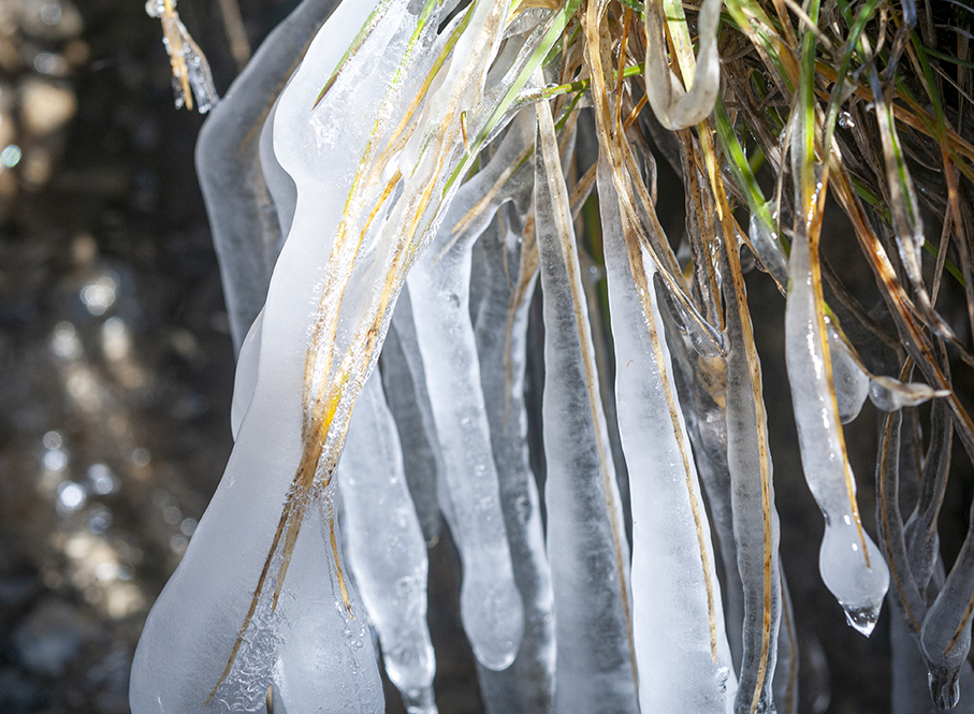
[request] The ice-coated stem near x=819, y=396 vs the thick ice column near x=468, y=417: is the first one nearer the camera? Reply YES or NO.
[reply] YES
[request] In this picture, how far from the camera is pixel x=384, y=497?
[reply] 25.8 cm
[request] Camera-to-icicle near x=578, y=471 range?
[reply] 23.0 cm
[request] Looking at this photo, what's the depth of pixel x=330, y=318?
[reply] 19.1 cm
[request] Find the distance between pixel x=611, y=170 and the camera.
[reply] 19.9 cm
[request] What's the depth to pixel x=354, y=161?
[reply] 19.8 cm
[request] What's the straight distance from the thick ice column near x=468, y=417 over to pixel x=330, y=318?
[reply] 6.7 cm
